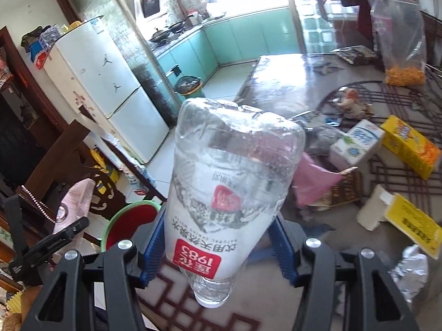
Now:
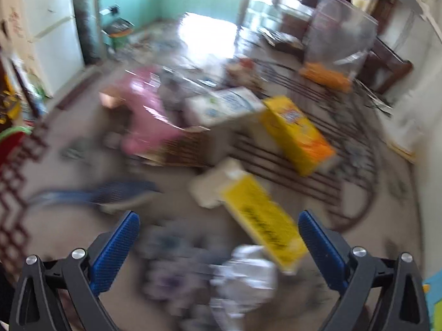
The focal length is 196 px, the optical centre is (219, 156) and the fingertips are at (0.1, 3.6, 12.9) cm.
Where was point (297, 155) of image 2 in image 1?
[419, 165]
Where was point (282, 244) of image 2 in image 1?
[429, 238]
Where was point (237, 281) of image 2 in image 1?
[408, 275]
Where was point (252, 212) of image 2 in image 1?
[407, 221]
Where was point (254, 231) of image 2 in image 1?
[412, 235]
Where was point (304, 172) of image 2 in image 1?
[426, 176]
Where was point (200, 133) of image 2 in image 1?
[352, 172]
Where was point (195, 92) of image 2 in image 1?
[334, 137]
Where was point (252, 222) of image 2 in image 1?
[409, 229]
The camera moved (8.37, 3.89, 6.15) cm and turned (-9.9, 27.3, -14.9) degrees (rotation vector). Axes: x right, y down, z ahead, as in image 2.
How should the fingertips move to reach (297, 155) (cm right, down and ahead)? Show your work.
Match in image 1: (419, 165)
Lens distortion: too large to triangulate
Depth ≈ 27.2 cm
Right of the camera ≈ 11.4 cm
Down from the camera ≈ -0.1 cm
Offset = (right, down, depth) - fingertips = (11.4, -0.1, 27.2) - (0.1, 3.6, 12.9) = (11.3, -3.7, 14.3) cm
Between the fingers? no
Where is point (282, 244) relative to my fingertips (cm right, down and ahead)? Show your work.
Match in image 1: (429, 238)
Lens distortion: too large to triangulate
Depth ≈ 17.3 cm
Right of the camera ≈ 6.2 cm
Down from the camera ≈ 8.7 cm
Offset = (right, down, depth) - fingertips = (6.2, 8.7, 17.3) - (0.1, 3.6, 12.9) = (6.1, 5.1, 4.4) cm
Between the fingers? no
